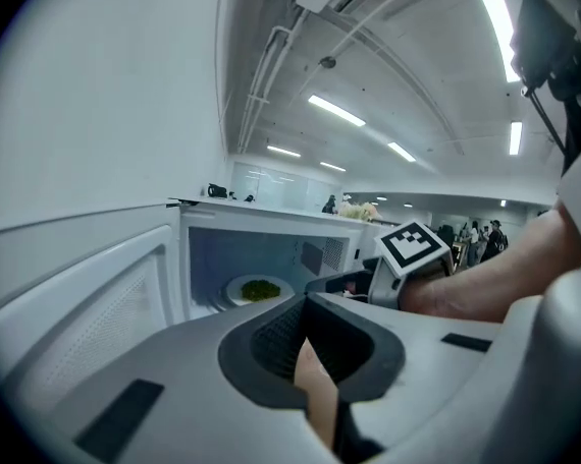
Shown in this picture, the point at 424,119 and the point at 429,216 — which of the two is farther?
the point at 429,216

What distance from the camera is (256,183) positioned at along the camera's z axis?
5409mm

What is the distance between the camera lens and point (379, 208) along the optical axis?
18.809 feet

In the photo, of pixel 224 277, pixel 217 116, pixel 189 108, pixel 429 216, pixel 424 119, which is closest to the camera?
pixel 224 277

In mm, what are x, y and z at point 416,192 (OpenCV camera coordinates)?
(4181, -1247, 4076)

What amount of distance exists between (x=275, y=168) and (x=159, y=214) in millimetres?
5793

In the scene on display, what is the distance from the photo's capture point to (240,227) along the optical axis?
207mm

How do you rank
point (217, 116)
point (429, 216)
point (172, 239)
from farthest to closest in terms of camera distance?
point (429, 216), point (217, 116), point (172, 239)

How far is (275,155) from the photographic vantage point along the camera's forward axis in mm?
5623

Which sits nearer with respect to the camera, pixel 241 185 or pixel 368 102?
pixel 368 102

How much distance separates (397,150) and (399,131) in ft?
2.161

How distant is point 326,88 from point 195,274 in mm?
3777

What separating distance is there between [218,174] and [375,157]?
499.7 cm

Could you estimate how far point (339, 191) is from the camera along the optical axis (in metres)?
5.858

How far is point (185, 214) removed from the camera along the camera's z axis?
6.83 inches

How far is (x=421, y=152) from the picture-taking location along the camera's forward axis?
321.5 cm

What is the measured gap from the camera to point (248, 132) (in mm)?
3498

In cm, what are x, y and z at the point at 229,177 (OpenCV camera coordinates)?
(-224.1, -195.9, 525.3)

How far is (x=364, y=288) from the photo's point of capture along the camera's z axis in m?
0.166

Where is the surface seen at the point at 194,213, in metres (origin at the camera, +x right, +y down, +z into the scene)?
(-0.122, -0.022, 0.178)

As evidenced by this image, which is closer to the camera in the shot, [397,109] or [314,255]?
[314,255]

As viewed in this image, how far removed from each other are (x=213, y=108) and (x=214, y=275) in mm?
1941

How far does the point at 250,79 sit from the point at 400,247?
372.4 centimetres
